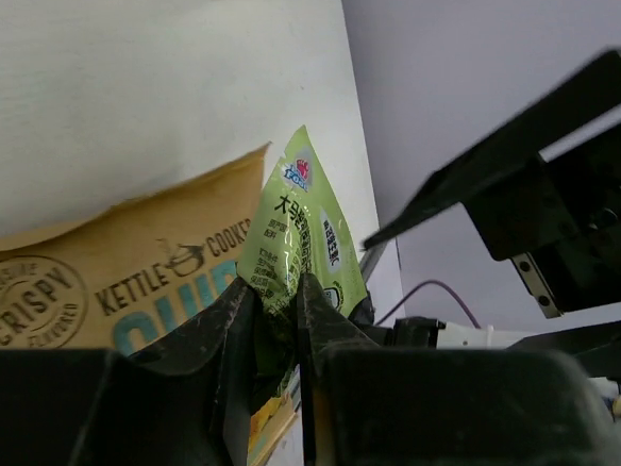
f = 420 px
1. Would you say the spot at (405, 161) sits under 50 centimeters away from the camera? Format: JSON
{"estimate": false}
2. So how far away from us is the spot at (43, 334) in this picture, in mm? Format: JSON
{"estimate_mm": 176}
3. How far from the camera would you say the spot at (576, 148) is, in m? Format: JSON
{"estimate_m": 0.193}
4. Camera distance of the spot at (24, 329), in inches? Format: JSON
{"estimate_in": 6.8}
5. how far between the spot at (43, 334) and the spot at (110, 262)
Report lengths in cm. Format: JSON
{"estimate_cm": 4.2}
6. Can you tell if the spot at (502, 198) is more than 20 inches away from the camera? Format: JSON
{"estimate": false}
